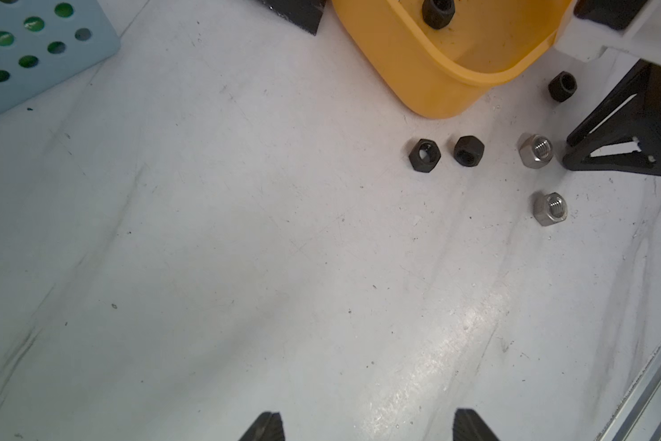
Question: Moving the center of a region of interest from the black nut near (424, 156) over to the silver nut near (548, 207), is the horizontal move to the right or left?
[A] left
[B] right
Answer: [B] right

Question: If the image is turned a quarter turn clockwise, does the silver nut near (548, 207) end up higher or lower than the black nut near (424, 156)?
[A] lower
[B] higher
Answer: [A] lower

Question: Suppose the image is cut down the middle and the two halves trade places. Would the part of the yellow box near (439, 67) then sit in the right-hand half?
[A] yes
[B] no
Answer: [B] no

